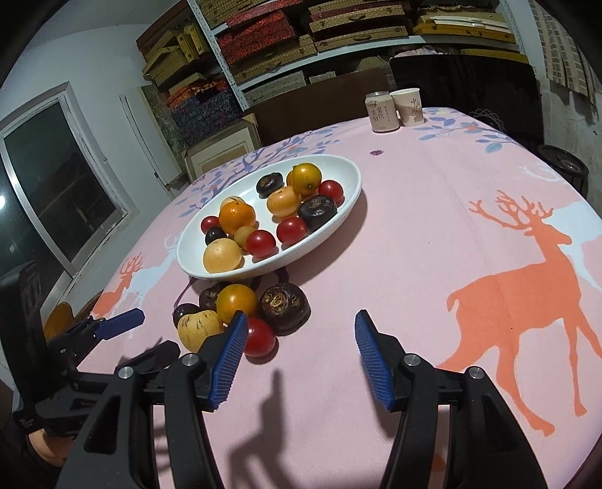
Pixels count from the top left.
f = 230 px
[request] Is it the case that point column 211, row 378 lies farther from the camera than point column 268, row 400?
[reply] No.
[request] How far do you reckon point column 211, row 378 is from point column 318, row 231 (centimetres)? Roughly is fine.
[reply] 15cm.
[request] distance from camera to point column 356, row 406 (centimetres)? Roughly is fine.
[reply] 12cm.
